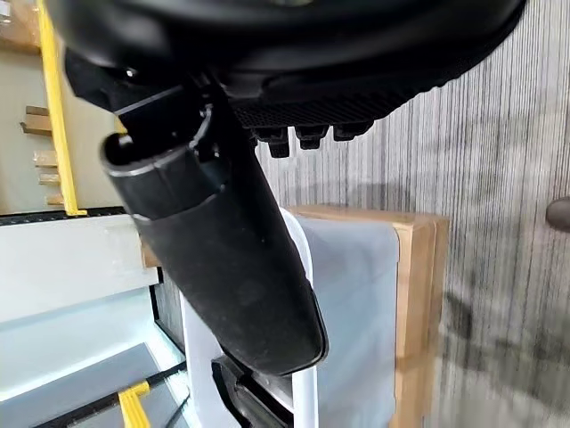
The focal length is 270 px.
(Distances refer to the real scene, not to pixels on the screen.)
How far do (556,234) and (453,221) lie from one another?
17.1cm

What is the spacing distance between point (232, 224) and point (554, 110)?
673 mm

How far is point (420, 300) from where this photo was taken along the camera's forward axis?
555 mm

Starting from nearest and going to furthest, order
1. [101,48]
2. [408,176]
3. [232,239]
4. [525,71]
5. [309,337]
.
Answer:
[101,48] < [232,239] < [309,337] < [525,71] < [408,176]

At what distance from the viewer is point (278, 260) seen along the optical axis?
0.077 meters

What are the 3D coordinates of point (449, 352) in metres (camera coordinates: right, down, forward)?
(0.395, 0.311, 0.638)

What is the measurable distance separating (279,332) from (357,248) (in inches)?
14.45

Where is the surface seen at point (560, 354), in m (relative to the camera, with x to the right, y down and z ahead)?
(0.514, 0.246, 0.486)

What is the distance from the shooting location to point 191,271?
0.071 meters

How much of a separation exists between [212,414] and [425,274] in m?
0.595

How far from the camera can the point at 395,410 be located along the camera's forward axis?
0.519 meters

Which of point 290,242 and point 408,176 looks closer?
point 290,242

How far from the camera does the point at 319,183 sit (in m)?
0.944

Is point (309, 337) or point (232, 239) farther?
point (309, 337)

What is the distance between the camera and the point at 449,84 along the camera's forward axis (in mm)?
606

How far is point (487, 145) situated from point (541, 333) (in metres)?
0.380

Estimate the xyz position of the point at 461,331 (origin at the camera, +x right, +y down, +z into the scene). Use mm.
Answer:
(409, 251, 615)

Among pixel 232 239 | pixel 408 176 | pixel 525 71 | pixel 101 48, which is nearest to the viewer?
pixel 101 48

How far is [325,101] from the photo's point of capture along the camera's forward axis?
64 millimetres

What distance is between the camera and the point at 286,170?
108.4cm

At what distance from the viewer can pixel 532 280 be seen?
51.5 centimetres

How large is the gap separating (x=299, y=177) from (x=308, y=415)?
31.45 inches

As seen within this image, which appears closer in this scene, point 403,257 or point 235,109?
point 235,109
